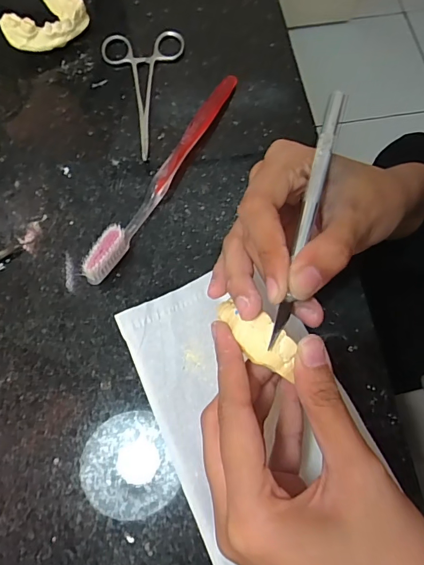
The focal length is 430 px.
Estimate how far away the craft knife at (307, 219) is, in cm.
20.6
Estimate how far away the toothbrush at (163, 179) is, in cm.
29.2
